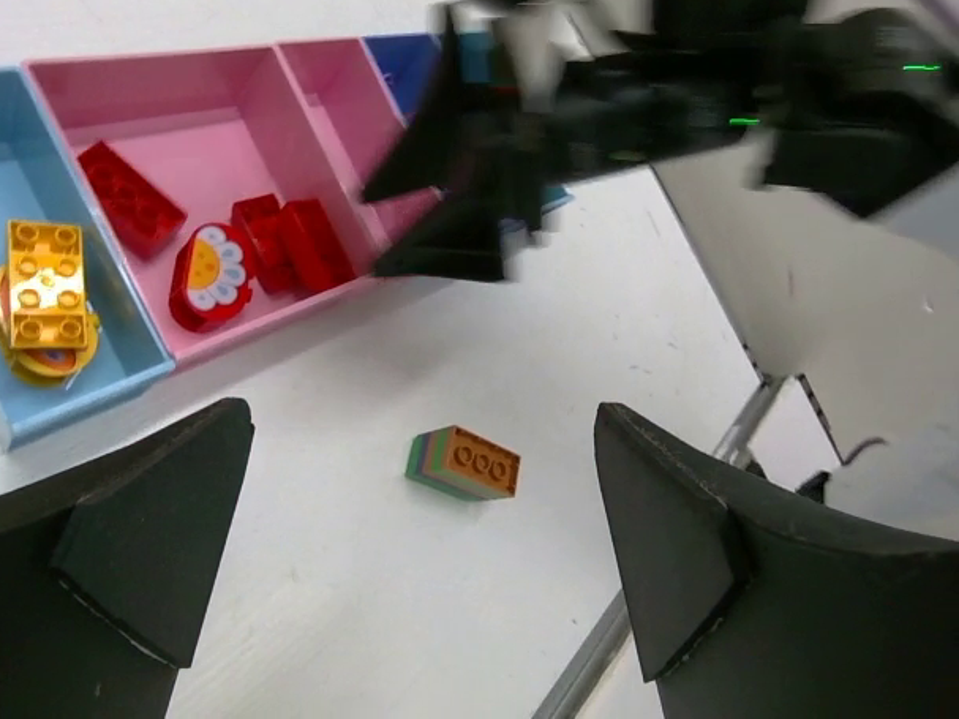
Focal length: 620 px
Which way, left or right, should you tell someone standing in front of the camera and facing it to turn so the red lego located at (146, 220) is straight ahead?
right
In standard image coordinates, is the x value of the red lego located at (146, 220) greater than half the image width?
no
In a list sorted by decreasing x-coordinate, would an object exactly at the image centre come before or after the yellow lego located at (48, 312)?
before
